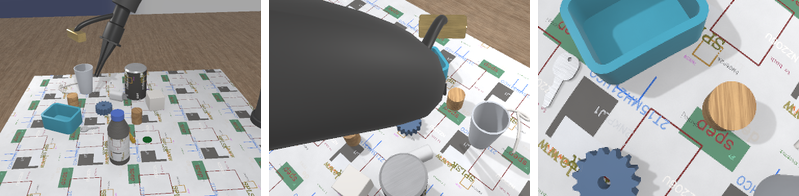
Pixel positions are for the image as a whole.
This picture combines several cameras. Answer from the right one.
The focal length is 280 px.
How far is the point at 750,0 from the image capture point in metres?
0.244

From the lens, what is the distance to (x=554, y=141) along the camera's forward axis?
227mm

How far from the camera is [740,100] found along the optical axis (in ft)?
0.634

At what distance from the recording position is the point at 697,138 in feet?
0.745

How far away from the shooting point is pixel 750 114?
0.192m

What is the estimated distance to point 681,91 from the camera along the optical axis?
0.232 metres

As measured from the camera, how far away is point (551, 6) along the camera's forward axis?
0.800 feet

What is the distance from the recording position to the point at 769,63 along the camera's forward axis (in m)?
0.236
